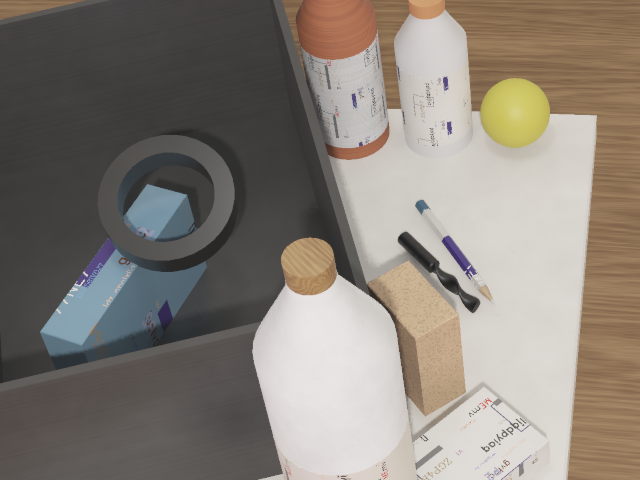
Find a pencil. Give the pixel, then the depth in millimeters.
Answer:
[454, 249], 1227 millimeters

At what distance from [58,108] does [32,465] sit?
15.58 inches

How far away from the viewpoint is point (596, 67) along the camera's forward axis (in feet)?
8.058

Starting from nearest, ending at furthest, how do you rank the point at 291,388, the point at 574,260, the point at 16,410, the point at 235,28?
the point at 291,388
the point at 16,410
the point at 574,260
the point at 235,28

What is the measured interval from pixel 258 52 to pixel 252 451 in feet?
1.321

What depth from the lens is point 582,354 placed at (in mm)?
2064

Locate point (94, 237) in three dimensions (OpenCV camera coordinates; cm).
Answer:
(-19.9, -0.2, 129.7)

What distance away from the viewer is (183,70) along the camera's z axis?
131.9cm

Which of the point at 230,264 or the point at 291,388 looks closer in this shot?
the point at 291,388

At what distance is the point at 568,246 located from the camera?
4.019ft

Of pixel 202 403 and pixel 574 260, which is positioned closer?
pixel 202 403

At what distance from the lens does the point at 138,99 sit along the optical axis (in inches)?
52.48

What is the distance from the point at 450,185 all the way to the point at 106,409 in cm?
41.4

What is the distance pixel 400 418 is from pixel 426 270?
32.2 centimetres

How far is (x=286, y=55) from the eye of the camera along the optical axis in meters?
1.215

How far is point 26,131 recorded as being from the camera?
4.376ft

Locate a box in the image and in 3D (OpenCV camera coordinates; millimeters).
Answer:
(481,444), at (117, 148, 1069)

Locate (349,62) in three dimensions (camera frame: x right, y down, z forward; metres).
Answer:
(0.025, -0.150, 1.243)

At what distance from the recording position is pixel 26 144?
4.412 feet
